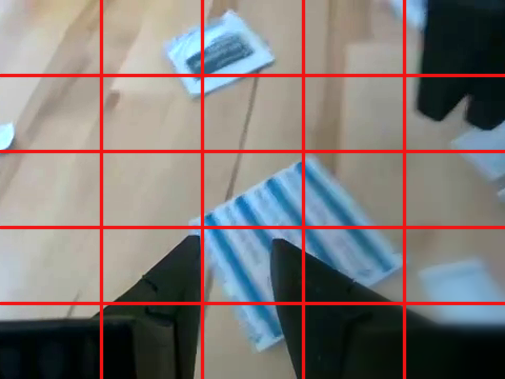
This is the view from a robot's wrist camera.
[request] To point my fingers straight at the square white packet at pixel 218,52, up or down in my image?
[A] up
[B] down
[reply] [A] up
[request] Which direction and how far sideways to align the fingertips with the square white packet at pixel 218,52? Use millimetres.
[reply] 5 mm left.
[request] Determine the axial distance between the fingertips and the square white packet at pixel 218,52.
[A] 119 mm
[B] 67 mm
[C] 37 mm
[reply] [A] 119 mm
